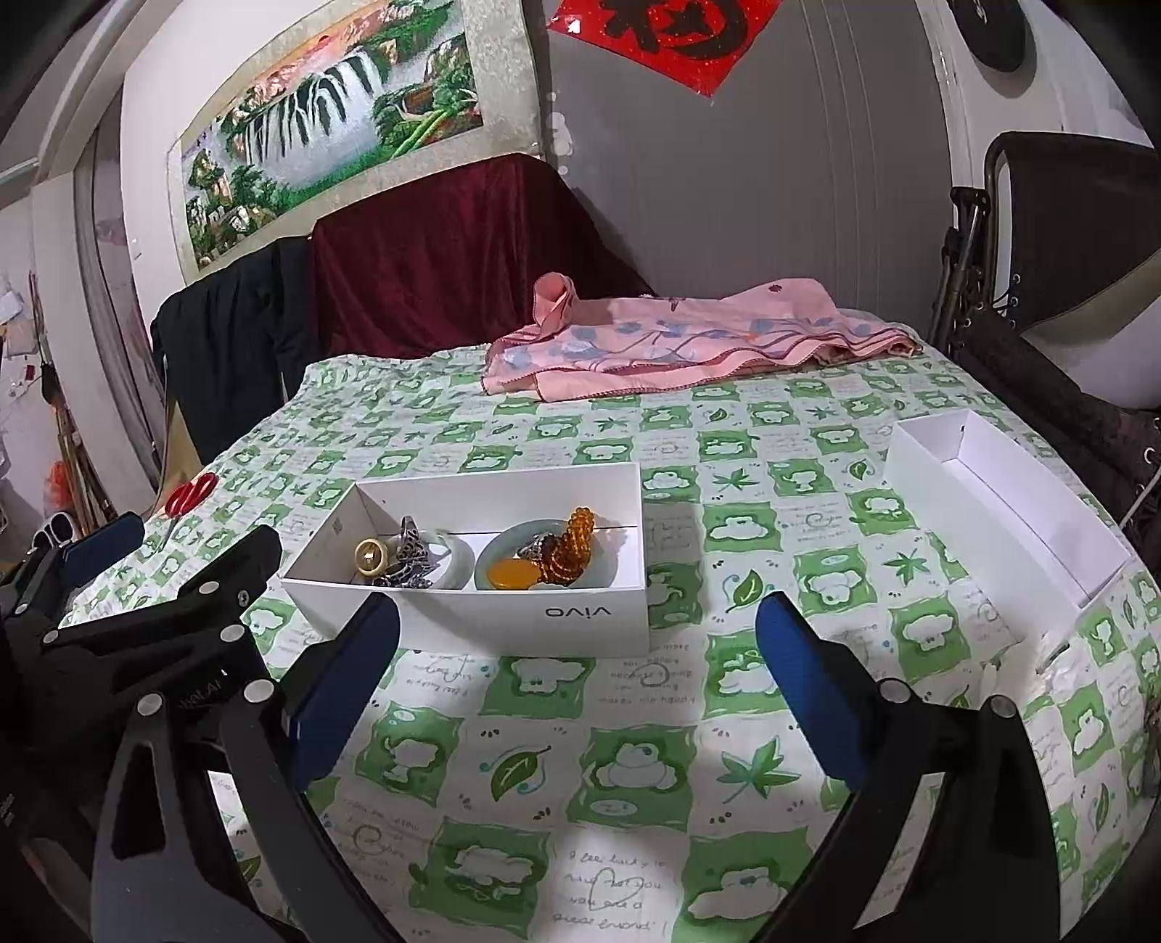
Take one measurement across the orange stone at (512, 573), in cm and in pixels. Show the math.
Actual size: about 2.9 cm
Opposite edges: (486, 573), (540, 573)
Apparent size = 540 - 486 = 54 px
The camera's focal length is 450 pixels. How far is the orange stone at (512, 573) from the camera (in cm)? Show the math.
Depth = focal length * actual size / apparent size = 450 * 2.9 / 54 = 24.2 cm
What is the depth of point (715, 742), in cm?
14.4
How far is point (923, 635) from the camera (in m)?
0.15
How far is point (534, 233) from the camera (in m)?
0.55
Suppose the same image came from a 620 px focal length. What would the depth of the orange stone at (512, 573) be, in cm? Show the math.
Depth = focal length * actual size / apparent size = 620 * 2.9 / 54 = 33.3 cm
